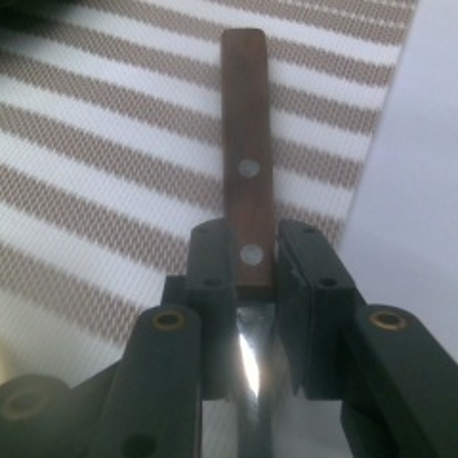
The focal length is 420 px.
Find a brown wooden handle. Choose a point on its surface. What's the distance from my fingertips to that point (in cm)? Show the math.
Where the fingertips would meet: at (247, 252), depth ≈ 11.2 cm
Brown wooden handle: at (245, 73), depth ≈ 12.5 cm
Ahead = object depth − fingertip depth = 12.5 − 11.2 = 1.3 cm
Right of the fingertips ≈ 0.0 cm
Down from the fingertips ≈ -5.3 cm
Total distance = √(ahead² + right² + down²) = √(1.3² + 0.0² + (-5.3)²) = 5.5 cm
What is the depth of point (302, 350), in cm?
7.5
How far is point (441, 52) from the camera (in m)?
0.150
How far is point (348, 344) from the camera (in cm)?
6.9
